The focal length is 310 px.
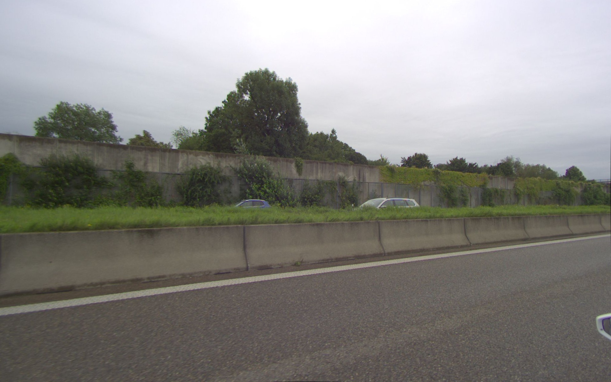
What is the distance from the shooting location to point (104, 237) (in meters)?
4.94

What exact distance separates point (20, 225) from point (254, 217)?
3.65m

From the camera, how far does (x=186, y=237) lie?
5.57 m

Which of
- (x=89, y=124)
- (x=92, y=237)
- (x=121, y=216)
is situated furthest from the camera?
(x=89, y=124)

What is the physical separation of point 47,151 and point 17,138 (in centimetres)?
202

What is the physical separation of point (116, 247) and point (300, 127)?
38719 millimetres

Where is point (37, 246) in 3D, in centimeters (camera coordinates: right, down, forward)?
(-390, 73, 451)

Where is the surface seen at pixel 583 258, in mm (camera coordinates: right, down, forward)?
(6780, 1525, 7694)

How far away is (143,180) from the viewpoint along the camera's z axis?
27.9m

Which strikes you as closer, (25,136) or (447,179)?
(25,136)

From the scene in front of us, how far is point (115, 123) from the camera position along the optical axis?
70.4 metres

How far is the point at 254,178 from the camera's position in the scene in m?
32.9

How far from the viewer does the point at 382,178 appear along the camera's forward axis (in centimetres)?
4353

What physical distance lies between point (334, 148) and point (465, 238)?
37.0 m

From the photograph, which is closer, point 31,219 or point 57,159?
point 31,219

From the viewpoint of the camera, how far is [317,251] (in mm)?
6826

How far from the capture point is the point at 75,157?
25214mm

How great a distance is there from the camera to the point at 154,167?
94.8 feet

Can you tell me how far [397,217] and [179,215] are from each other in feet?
17.7

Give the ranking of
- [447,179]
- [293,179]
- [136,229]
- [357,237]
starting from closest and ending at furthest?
[136,229] → [357,237] → [293,179] → [447,179]

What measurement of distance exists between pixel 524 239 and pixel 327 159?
33119 mm

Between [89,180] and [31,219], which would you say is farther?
[89,180]

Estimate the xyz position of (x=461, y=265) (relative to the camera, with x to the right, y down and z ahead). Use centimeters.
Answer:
(319, 143, 649)
